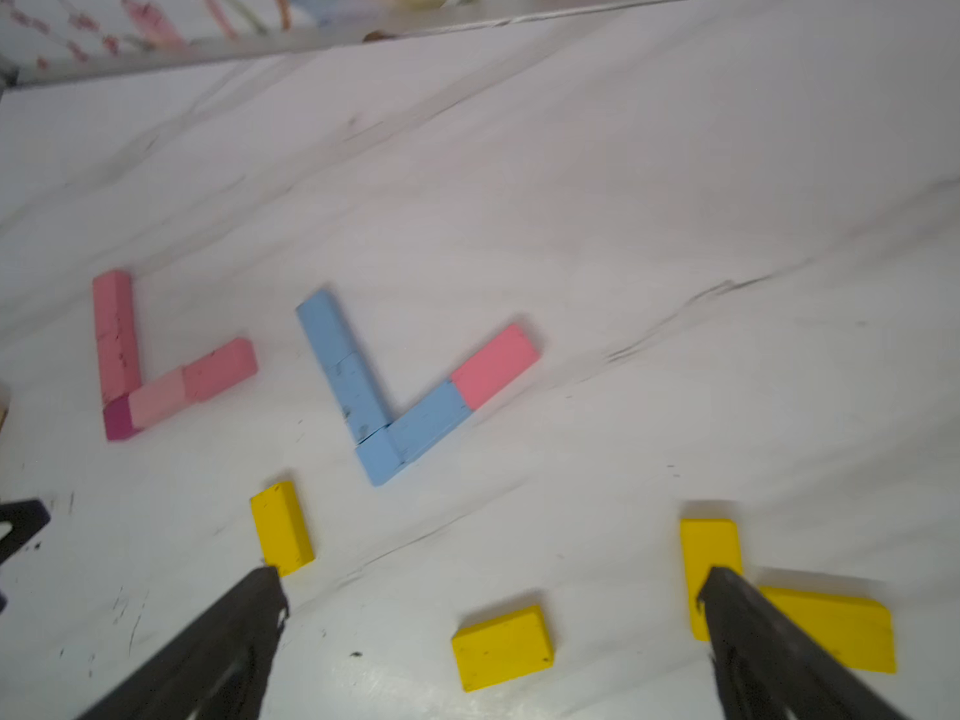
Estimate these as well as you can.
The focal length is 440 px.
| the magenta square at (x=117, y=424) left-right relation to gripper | Left |
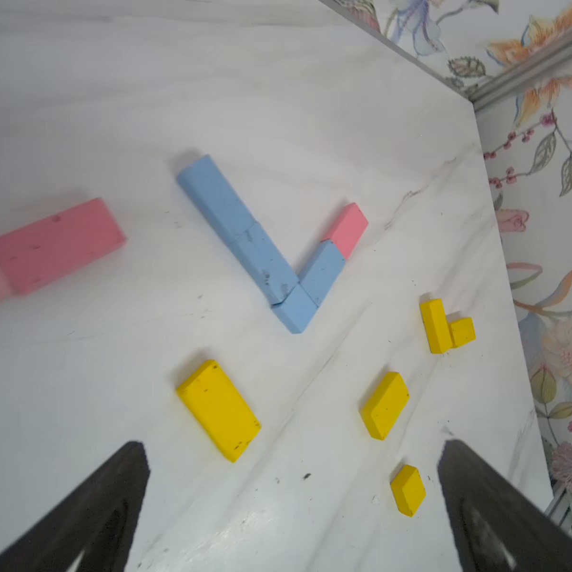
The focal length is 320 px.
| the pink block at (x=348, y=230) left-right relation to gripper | Right |
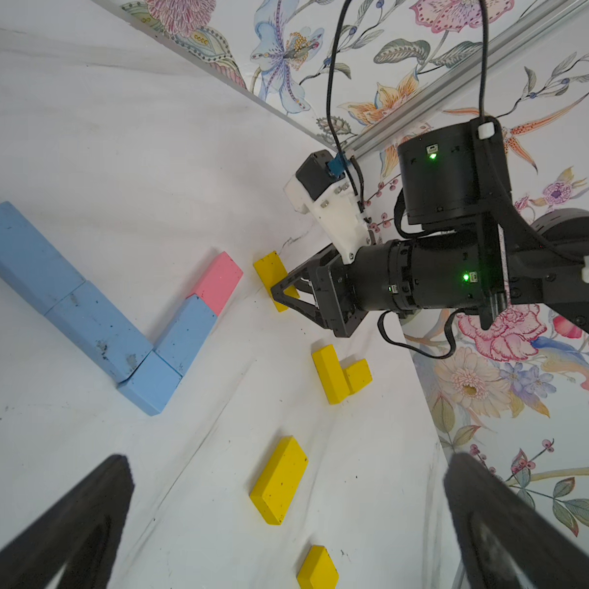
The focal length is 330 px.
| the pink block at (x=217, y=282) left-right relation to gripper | Left |
